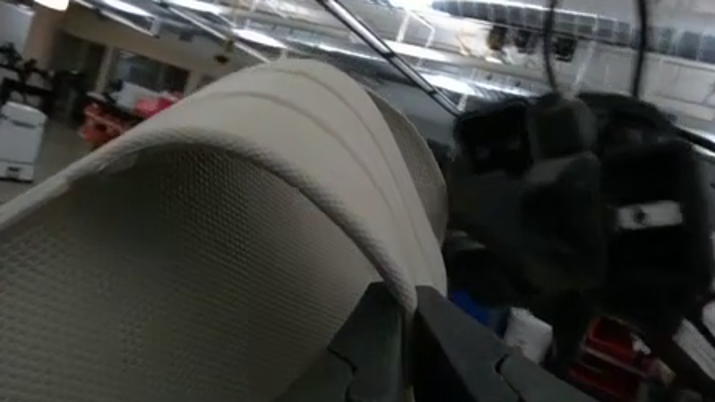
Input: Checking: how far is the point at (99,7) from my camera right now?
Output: Its depth is about 5.37 m.
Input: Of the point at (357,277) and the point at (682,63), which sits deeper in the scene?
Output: Looks like the point at (682,63).
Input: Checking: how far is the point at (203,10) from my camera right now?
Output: Close to 5.48 m.
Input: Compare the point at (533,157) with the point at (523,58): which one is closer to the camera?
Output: The point at (533,157) sits closer.
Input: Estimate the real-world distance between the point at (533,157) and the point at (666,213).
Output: roughly 0.08 m
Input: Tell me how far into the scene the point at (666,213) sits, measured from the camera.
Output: Roughly 0.22 m from the viewpoint.
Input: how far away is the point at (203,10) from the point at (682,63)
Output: 4.43 m
